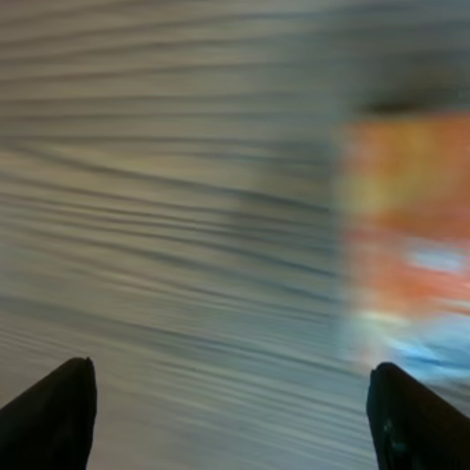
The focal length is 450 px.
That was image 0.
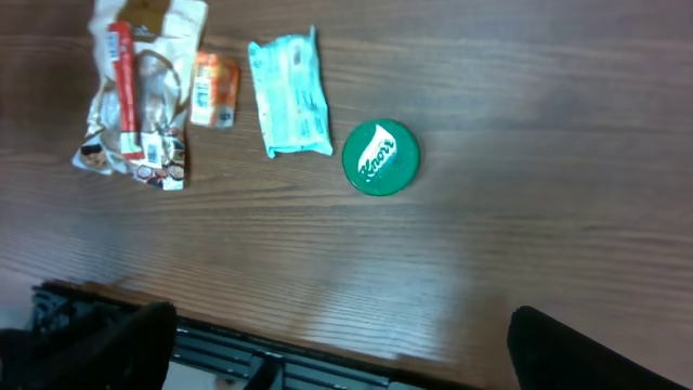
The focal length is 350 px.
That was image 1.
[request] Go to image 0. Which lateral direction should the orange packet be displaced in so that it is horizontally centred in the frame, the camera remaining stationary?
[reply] left
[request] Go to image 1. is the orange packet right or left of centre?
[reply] left
